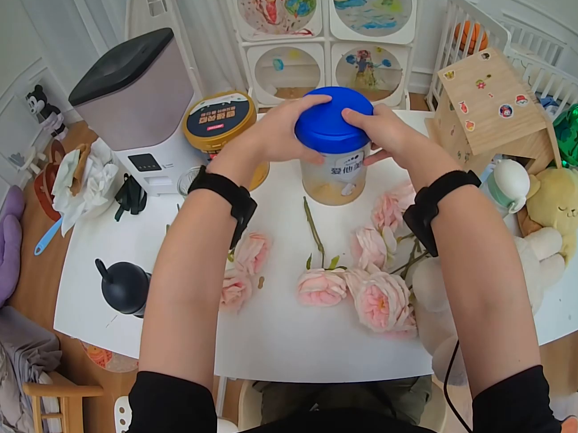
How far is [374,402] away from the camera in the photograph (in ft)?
1.519

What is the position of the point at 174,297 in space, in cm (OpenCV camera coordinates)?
(-9.9, 7.0, 21.4)

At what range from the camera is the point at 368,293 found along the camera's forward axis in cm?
36.6

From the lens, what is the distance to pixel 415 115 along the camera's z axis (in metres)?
0.630

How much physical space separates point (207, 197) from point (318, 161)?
7.67 inches

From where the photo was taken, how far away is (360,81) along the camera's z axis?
58.11 inches

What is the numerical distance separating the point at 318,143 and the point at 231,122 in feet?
0.498

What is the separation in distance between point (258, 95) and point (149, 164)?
139.0 centimetres

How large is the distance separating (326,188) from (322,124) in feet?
0.431

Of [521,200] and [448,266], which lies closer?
[448,266]

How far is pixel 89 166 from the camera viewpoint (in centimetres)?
49.7

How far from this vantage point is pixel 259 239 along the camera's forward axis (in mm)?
445

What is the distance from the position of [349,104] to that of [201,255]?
30.6 cm

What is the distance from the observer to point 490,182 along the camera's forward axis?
335mm

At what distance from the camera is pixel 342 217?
505mm

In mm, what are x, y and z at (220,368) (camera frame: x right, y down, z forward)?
(-117, 254, 399)

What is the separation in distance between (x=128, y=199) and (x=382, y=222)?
553 mm

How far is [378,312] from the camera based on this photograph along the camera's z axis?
0.348m

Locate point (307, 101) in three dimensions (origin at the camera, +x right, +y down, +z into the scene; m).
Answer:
(0.025, -0.163, 0.362)
